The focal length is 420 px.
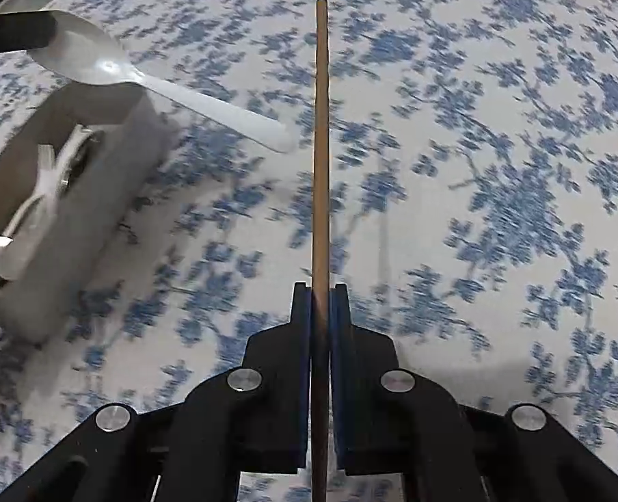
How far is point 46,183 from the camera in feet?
1.033

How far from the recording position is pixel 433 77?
0.332 metres

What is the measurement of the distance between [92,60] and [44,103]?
0.179 meters

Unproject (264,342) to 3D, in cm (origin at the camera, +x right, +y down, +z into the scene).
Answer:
(-1.0, 2.0, 9.2)

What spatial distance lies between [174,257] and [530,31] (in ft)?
1.352

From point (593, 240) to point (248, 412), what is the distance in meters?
0.253

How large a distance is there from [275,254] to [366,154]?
0.327 ft

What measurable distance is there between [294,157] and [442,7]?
0.909ft

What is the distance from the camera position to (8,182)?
291 mm

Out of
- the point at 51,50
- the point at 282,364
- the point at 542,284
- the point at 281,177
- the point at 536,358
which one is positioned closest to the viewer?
the point at 282,364

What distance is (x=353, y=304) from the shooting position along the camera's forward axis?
23.6cm

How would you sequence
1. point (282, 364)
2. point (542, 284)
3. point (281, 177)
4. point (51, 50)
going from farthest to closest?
point (281, 177), point (542, 284), point (51, 50), point (282, 364)

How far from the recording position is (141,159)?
29.6 centimetres

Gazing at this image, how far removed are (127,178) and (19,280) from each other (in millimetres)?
113

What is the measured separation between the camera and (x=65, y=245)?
0.787 feet

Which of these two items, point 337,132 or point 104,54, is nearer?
point 104,54

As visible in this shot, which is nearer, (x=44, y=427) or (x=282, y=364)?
(x=282, y=364)

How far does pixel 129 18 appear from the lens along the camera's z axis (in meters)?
0.488

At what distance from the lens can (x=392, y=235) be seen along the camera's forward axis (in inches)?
10.06

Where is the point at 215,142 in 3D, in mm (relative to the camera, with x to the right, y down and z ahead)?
(-75, -85, 320)

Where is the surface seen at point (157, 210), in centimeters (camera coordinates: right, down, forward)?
(-11.0, -2.7, 29.1)

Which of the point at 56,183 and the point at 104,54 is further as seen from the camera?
the point at 56,183

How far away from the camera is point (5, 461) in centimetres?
19.7
